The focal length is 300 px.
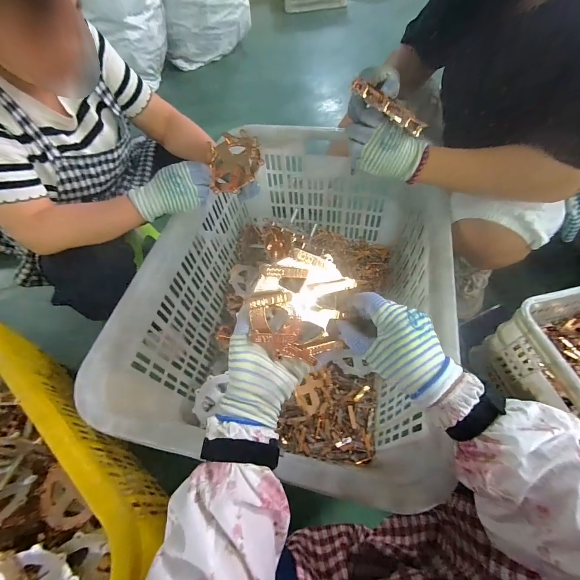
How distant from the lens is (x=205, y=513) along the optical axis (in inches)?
10.77

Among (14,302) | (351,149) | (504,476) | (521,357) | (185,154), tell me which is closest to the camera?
(504,476)

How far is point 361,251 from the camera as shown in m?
1.021

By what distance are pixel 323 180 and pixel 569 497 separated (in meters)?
0.850

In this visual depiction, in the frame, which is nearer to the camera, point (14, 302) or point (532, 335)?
point (532, 335)

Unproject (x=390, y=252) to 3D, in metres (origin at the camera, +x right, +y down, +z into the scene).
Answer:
(0.350, -0.128, 1.029)

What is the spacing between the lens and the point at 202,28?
1.638 metres

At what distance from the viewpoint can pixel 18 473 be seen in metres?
0.575

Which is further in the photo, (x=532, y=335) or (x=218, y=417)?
(x=532, y=335)

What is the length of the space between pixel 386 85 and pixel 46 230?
66.6 centimetres

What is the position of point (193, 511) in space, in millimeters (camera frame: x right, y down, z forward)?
(-89, 203, 273)

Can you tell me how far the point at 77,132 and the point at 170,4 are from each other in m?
1.534

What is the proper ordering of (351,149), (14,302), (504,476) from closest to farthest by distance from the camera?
(504,476)
(351,149)
(14,302)

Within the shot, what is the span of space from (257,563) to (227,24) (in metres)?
2.316

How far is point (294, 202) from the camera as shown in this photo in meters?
1.007

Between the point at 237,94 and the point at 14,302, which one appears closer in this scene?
the point at 14,302

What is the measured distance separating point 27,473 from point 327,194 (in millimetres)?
1001

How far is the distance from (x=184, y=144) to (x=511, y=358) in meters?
0.931

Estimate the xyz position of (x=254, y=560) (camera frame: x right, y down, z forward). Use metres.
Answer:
(-0.031, 0.240, 0.263)

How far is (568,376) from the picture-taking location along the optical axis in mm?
543

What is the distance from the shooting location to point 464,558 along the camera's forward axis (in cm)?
36.6

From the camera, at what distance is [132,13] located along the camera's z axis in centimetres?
135.5

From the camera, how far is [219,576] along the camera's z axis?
0.242 metres
